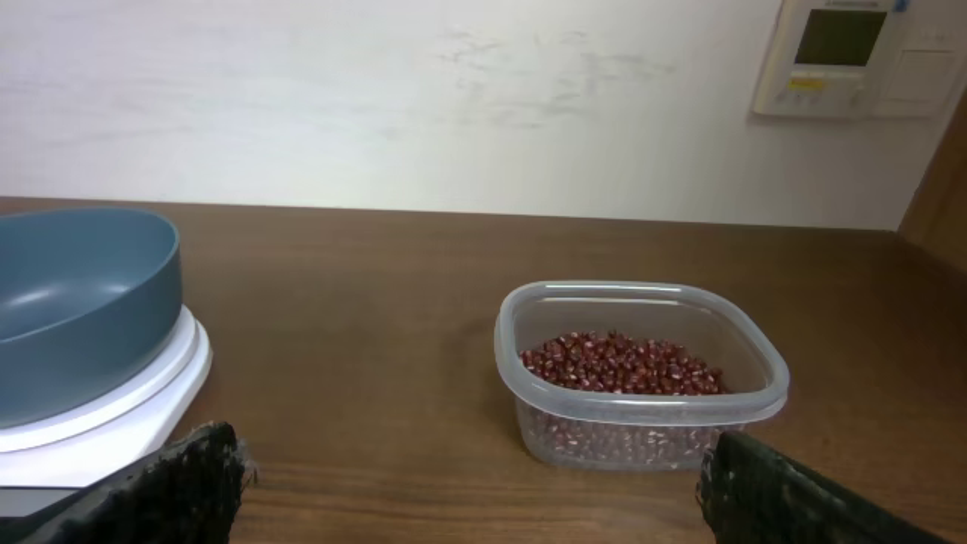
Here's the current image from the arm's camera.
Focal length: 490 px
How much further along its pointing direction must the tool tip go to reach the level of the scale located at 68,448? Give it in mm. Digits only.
128
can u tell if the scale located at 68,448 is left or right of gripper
left
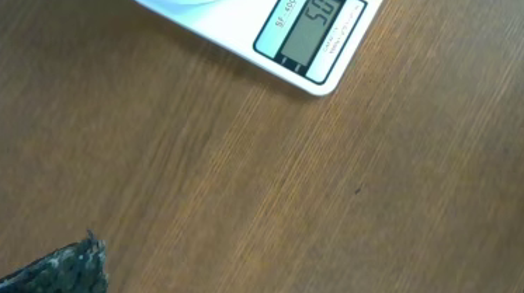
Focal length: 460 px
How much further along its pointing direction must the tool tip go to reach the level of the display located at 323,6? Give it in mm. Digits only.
247
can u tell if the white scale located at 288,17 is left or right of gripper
left
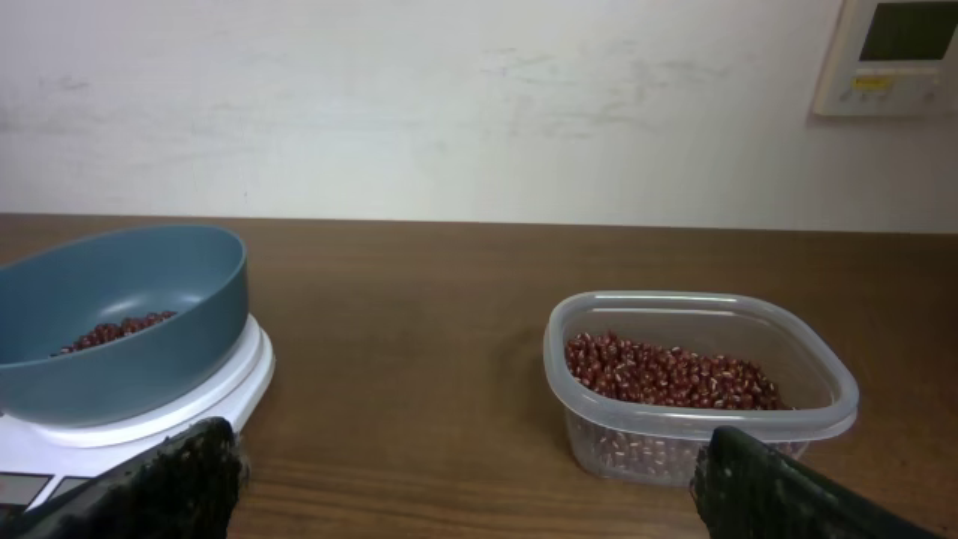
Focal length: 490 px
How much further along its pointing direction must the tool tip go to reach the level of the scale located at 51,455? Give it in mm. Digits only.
137
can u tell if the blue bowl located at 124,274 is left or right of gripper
left
